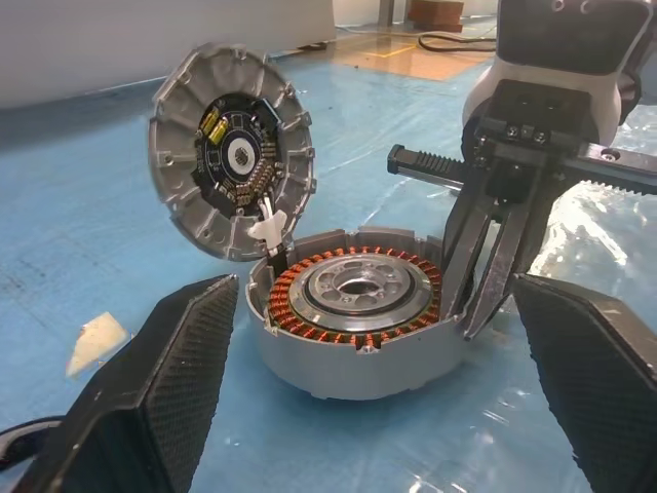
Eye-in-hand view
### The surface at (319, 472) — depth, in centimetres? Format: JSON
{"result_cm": 14.3}

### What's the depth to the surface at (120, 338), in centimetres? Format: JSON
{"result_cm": 19.0}

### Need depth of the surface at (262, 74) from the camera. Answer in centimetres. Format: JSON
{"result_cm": 17.0}

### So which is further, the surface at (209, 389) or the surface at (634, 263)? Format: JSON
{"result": "surface at (634, 263)"}

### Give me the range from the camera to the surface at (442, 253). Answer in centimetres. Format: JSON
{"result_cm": 17.4}

